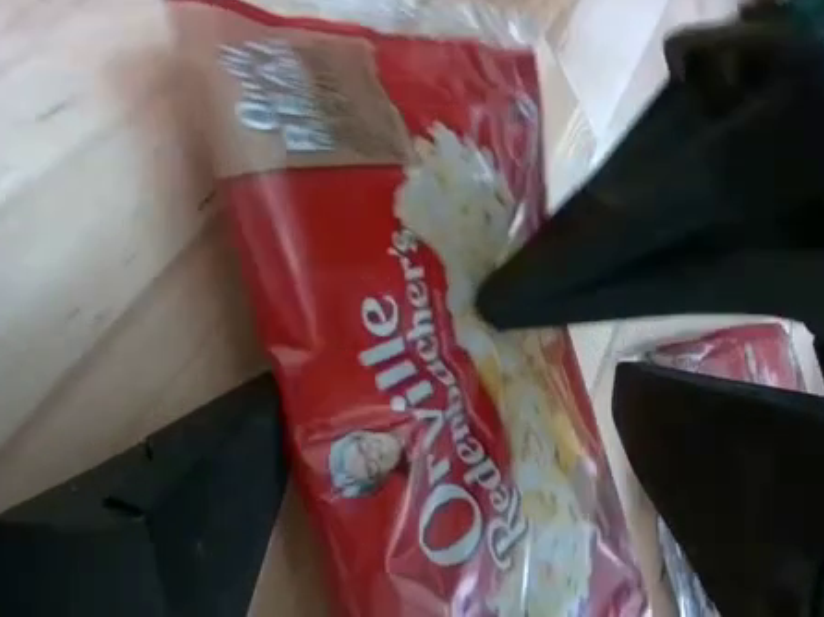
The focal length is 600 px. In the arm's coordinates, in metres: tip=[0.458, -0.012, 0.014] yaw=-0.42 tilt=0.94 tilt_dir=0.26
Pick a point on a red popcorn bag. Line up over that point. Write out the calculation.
Red popcorn bag: at (409, 322)
Spot straight below the gripper: (438, 395)
Offset right in the picture ≈ -0.008 m
Offset up in the picture ≈ 0.014 m
Picture right, in the arm's axes = (cos(yaw), sin(yaw)) = (cos(-0.42), sin(-0.42)) = (0.913, -0.408)
Picture up, in the arm's axes = (-sin(yaw), cos(yaw)) = (0.408, 0.913)
Move = offset right * picture right + offset up * picture up = -0.008 * (0.913, -0.408) + 0.014 * (0.408, 0.913) = (-0.002, 0.016) m
Goal = tip + move = (0.458, -0.012) + (-0.002, 0.016) = (0.456, 0.004) m
Distance to move = sqrt((-0.002)^2 + 0.016^2) = 0.016 m
Lined up to begin with (within 0.02 m)? 0.016 < 0.02, so yes
